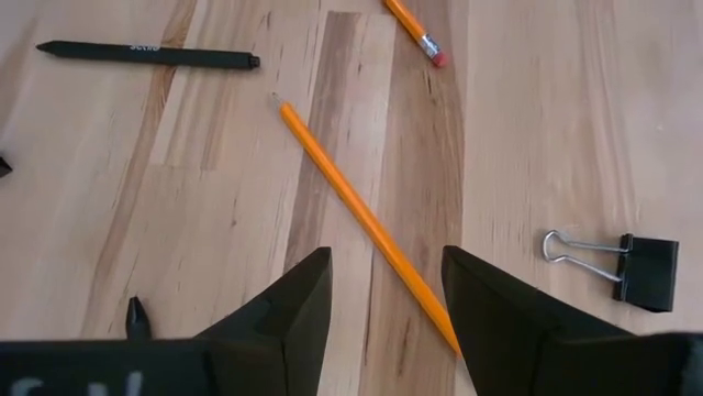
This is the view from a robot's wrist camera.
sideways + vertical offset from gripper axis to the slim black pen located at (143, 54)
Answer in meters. left by 0.140 m / up by 0.062 m
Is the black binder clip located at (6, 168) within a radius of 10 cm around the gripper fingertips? no
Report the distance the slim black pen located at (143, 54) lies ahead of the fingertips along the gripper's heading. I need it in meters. approx. 0.133 m
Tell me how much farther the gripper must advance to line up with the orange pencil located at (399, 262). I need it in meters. approx. 0.055 m
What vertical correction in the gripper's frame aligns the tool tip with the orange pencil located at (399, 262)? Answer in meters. down by 0.034 m
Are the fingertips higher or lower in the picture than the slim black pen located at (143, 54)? lower
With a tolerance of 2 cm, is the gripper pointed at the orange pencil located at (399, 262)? no
